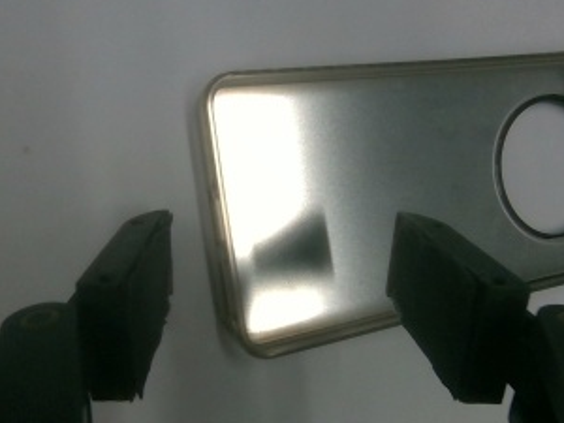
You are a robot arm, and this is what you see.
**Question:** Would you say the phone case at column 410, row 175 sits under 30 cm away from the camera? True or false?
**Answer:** True

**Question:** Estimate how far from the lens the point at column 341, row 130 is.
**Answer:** 13.2 cm from the camera.

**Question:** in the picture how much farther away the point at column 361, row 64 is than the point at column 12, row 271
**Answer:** The point at column 361, row 64 sits 3.6 cm further back.

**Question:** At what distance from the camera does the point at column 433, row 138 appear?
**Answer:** 14.4 cm or so.

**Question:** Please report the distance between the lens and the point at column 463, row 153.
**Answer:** 14.9 cm or so.

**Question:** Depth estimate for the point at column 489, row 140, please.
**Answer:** 15.3 cm from the camera.

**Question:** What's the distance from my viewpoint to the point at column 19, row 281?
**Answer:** Roughly 9.9 cm from the viewpoint.

